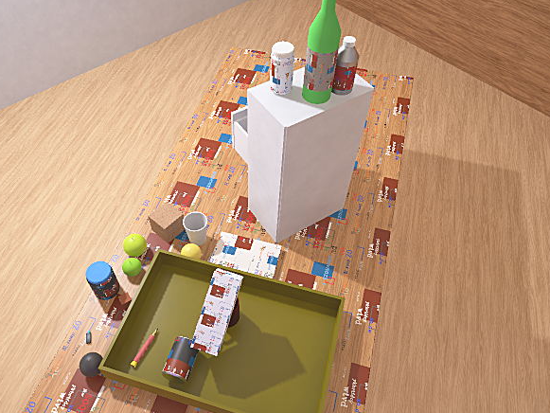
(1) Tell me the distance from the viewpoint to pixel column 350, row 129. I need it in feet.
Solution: 4.4
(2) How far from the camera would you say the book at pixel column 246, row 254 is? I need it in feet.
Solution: 5.0
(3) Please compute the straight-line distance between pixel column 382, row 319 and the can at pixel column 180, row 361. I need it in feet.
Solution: 4.1
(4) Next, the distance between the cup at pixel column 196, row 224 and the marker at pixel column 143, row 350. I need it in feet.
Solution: 1.5
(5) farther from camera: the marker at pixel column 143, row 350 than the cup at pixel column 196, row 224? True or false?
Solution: false
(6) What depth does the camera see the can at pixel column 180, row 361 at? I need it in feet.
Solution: 4.0
